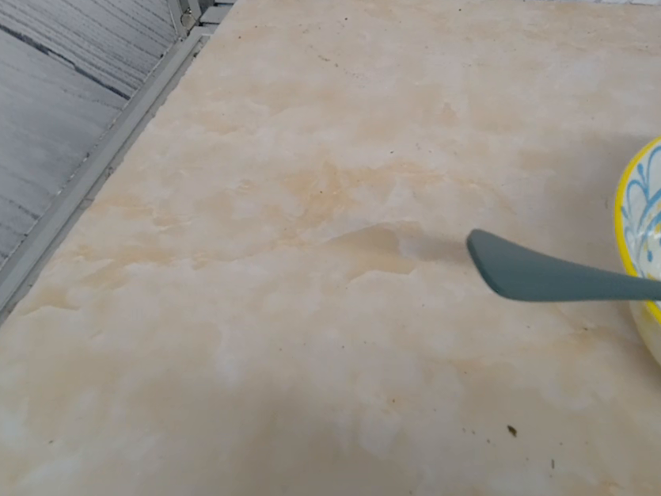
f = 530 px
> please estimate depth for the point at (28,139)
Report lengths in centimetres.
31.3
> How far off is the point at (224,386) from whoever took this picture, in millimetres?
200
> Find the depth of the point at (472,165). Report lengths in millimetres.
264
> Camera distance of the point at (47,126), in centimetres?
32.4
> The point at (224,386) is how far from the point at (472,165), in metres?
0.153
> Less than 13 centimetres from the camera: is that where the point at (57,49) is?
No
